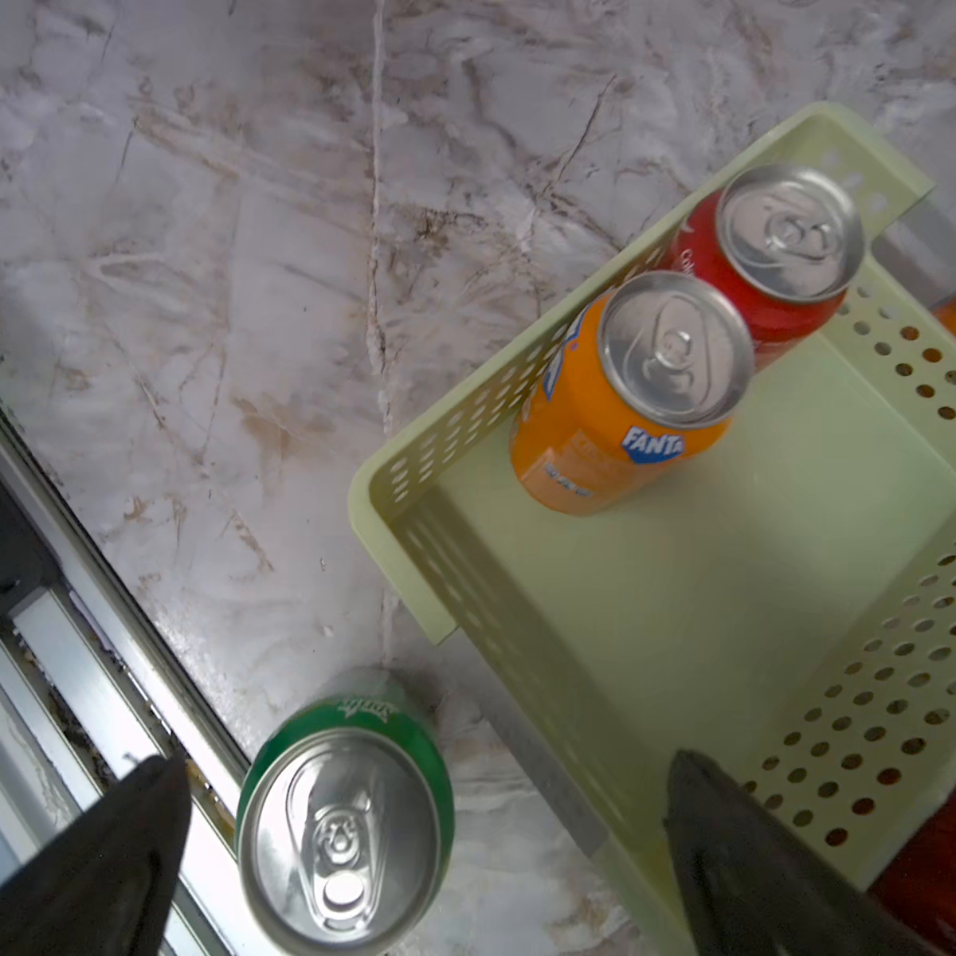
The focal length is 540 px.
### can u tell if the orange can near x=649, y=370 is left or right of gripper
right

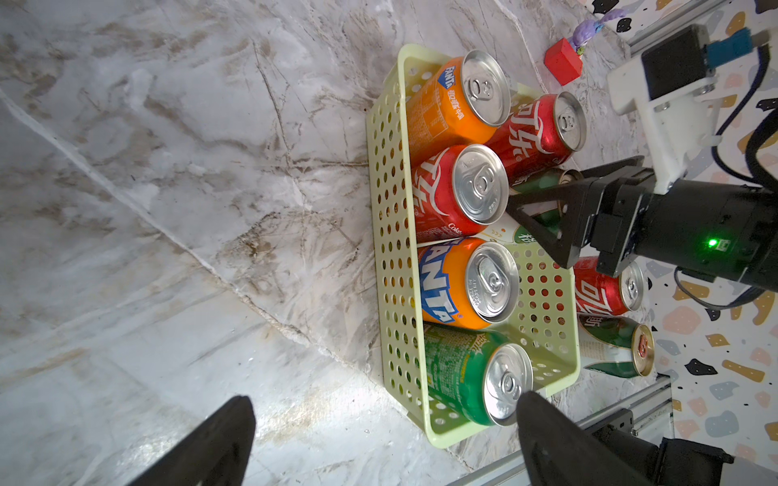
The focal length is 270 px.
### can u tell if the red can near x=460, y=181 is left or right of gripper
right

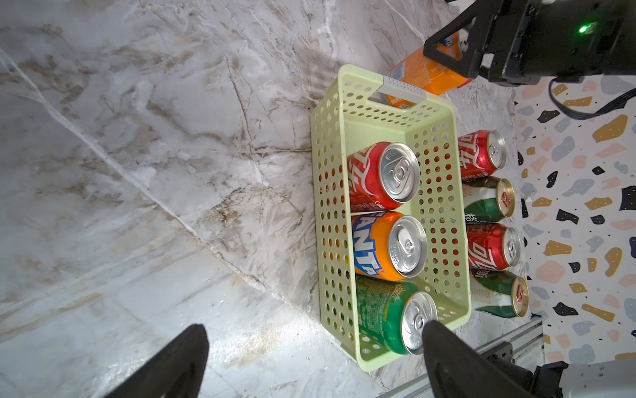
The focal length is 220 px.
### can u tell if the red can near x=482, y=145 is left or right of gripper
right

